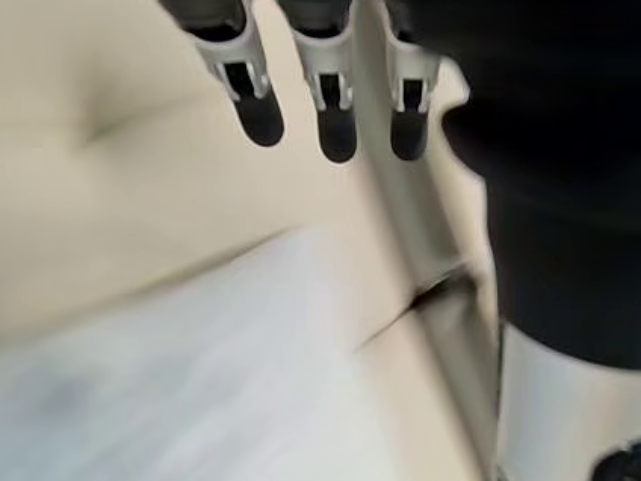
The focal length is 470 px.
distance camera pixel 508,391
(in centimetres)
It's 9.3 centimetres away.
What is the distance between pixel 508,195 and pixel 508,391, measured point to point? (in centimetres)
Looks like 4.6 centimetres.
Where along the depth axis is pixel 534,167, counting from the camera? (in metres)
0.065 metres or so.
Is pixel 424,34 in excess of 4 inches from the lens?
no
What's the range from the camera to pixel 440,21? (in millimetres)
Roughly 69 millimetres from the viewpoint.
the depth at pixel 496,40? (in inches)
It's 2.5 inches away.
